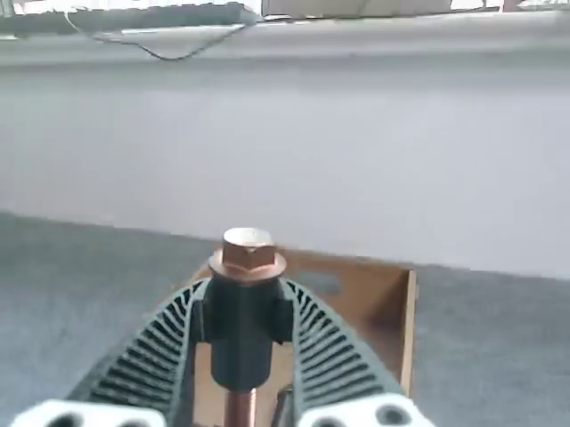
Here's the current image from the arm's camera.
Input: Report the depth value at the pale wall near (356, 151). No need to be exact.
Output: about 45 cm
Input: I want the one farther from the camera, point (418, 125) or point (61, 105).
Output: point (61, 105)
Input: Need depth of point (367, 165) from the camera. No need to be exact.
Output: about 45 cm
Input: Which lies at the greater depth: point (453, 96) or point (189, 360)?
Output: point (453, 96)
